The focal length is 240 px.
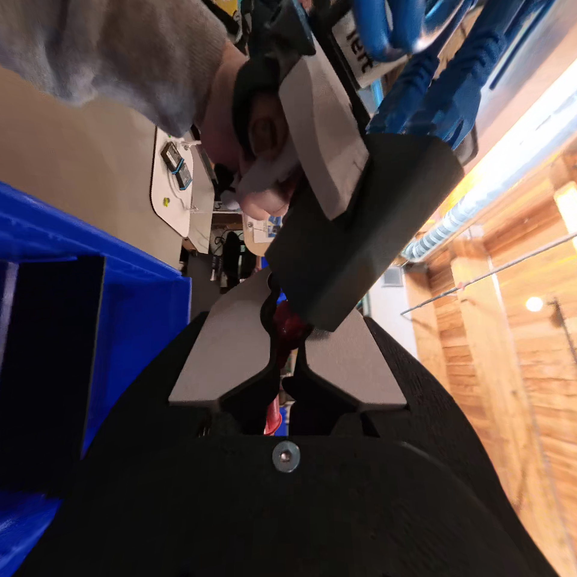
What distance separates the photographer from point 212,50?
0.137m

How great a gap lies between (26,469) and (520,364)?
3.610 metres

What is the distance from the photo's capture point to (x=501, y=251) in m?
2.778

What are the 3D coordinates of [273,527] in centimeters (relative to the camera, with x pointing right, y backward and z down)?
(-0.3, -4.1, 4.0)

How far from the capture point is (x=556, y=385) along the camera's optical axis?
221.4 cm

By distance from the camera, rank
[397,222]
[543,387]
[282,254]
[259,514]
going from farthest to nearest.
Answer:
[543,387], [282,254], [397,222], [259,514]

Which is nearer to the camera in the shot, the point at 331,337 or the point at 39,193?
the point at 331,337

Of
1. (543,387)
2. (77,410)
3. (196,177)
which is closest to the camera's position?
(77,410)

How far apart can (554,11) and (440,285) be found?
2.974 meters

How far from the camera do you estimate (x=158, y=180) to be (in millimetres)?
456

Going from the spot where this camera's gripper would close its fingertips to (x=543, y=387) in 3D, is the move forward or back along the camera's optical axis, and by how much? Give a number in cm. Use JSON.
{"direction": "forward", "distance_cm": 218.4}

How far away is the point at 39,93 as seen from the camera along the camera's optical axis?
0.237m

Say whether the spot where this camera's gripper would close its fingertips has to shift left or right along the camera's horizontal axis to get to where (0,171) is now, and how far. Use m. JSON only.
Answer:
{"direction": "left", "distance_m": 0.244}

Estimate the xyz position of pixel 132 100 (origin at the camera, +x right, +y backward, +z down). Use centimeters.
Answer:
(-9.7, -15.0, -11.7)

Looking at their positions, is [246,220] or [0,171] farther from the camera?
[246,220]

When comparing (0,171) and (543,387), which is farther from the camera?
(543,387)

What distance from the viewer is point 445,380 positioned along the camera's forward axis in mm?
3671

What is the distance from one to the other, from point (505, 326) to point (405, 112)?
11.650 feet

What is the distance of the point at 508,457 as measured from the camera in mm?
2327

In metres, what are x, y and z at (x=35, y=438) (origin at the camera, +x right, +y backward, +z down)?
(-0.202, -0.194, 0.120)

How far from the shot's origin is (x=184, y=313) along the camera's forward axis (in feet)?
1.148

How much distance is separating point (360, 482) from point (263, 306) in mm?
65

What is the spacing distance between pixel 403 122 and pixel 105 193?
37.9 centimetres

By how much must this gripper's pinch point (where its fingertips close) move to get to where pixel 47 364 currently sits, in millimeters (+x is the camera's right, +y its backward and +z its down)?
(-200, -56, 71)

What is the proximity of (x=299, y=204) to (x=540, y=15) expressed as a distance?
109mm

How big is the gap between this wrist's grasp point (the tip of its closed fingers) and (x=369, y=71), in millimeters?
142

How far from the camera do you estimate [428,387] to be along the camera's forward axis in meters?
0.068
